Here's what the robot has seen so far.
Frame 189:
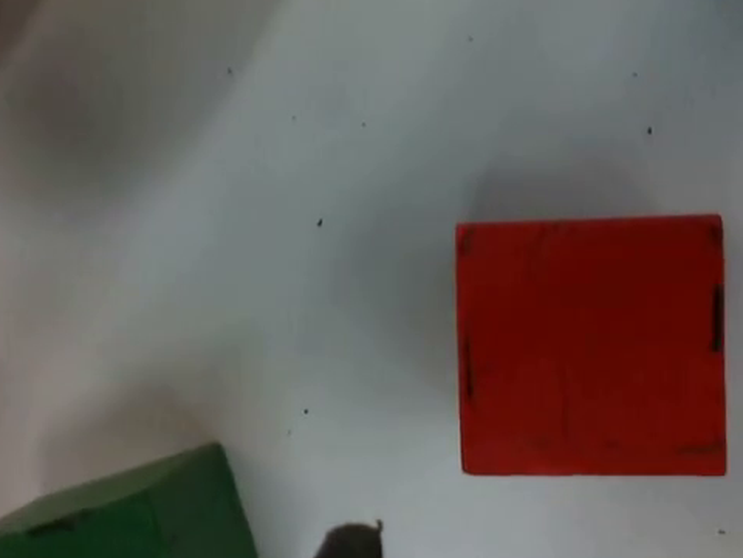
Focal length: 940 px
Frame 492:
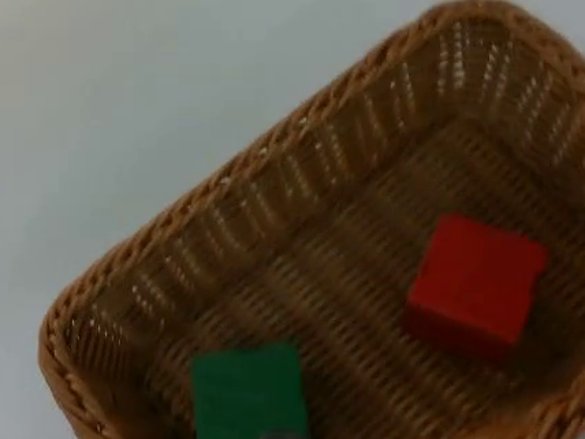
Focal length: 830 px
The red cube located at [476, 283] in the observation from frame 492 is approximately 2.0 in in width.
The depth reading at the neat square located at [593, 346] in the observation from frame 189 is 7.0 in.
